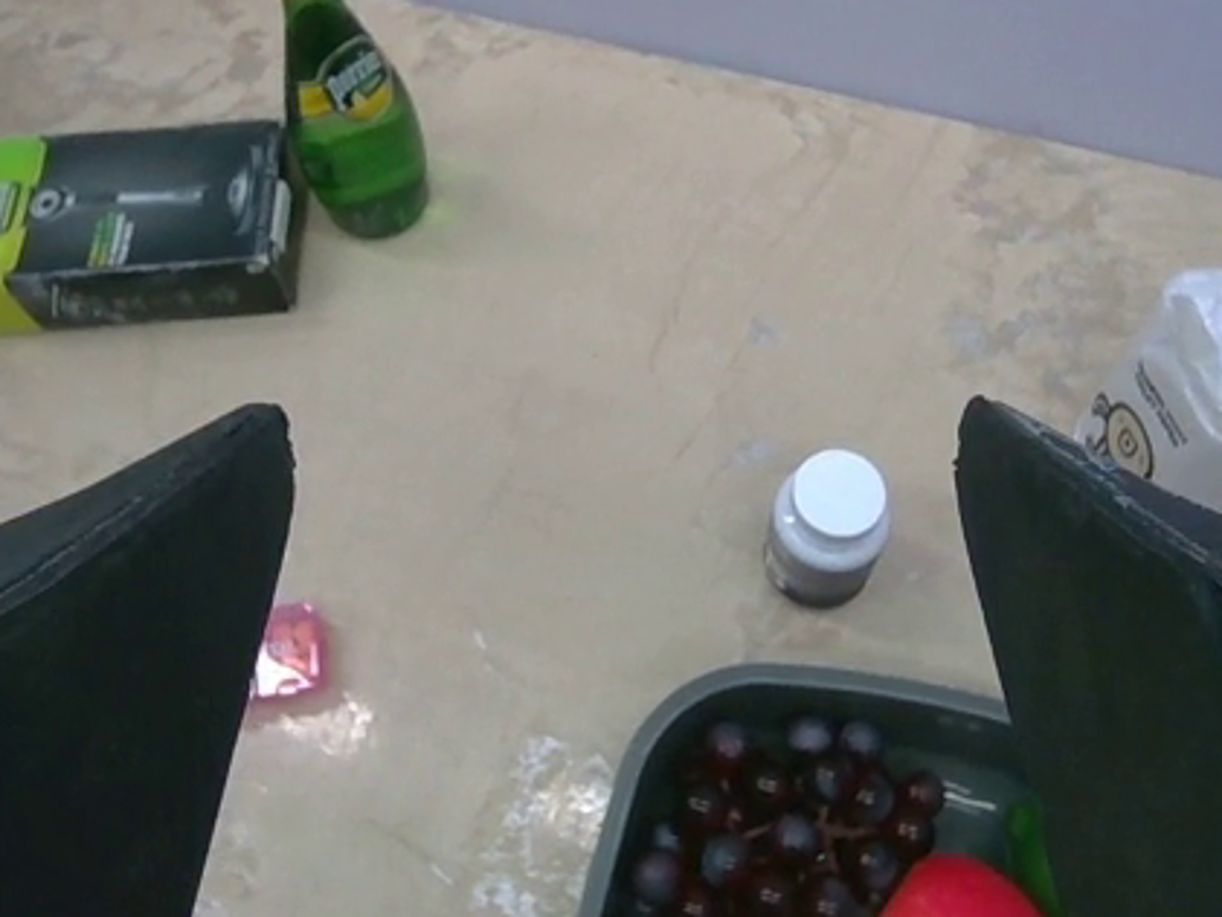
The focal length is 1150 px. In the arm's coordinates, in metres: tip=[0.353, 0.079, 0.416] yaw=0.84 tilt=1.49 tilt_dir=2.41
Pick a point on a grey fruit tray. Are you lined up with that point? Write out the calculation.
Grey fruit tray: at (941, 729)
Spot straight below the gripper: (657, 862)
Error right in the image ~ 0.116 m
Error up in the image ~ 0.050 m
Image right, in the arm's axes = (cos(yaw), sin(yaw)) = (cos(0.84), sin(0.84)) = (0.667, 0.745)
Image up, in the arm's axes = (-sin(yaw), cos(yaw)) = (-0.745, 0.667)
Move = error right * image right + error up * image up = 0.116 * (0.667, 0.745) + 0.050 * (-0.745, 0.667) = (0.040, 0.120) m
New position = tip + move = (0.353, 0.079) + (0.040, 0.120) = (0.393, 0.199) m
Distance to move = sqrt(0.040**2 + 0.120**2) = 0.126 m
Lined up (within 0.02 m)? 0.126 >= 0.02, so no
